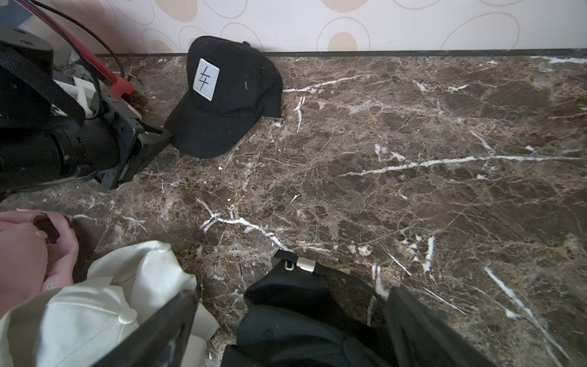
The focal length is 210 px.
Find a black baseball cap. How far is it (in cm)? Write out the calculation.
Location: (235, 83)
Edges: (188, 89), (274, 117)
Span in the image = √((274 - 188)² + (117 - 89)²) = 90 px
Actual span ≈ 14.9 cm
Depth = focal length × actual span / span in the image = 210 × 14.9 / 90 = 34.8 cm
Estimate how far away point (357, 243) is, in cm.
25.5
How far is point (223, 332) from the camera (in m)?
0.246
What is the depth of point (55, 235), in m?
0.325
